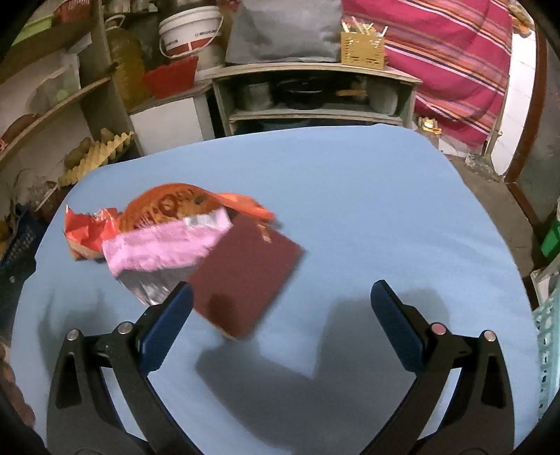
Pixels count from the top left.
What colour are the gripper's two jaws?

Black.

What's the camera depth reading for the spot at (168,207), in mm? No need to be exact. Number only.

167

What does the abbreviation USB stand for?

Universal Serial Bus.

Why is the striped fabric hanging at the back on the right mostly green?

It's mostly pinkish red, not green.

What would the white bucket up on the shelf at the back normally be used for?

A bucket is normally used for holding or carrying liquids and other loose materials.

